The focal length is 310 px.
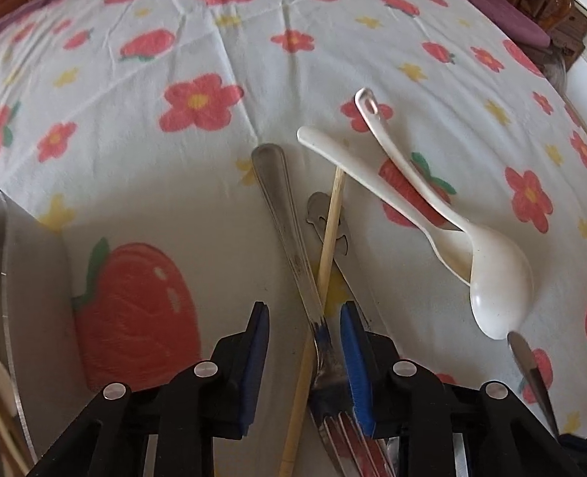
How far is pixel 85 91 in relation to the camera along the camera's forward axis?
0.584 feet

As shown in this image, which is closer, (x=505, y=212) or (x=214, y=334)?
(x=214, y=334)

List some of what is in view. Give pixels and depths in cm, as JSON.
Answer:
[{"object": "flowered bench", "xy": [205, 59], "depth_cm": 19.5}, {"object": "fork", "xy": [306, 294], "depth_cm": 14.1}]

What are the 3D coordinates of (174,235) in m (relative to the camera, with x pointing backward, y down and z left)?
(-0.146, -0.001, 0.059)

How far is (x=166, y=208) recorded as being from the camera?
150 mm

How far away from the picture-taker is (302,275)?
14.4 cm

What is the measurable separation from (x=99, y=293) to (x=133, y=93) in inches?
5.42

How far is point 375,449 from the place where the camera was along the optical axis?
0.381 feet

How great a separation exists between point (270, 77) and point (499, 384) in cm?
21.1

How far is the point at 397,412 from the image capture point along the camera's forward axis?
64 millimetres

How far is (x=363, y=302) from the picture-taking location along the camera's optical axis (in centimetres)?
14.2

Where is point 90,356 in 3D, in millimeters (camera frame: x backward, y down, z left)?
(-119, 58, 100)

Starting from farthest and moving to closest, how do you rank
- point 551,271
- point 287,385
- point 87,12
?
point 87,12 → point 551,271 → point 287,385

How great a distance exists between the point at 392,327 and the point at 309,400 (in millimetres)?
52

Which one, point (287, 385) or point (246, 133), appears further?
point (246, 133)

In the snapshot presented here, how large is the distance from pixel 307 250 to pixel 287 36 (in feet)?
0.600

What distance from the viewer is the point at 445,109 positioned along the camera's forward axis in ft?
0.658

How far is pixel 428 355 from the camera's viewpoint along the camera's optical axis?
0.135m
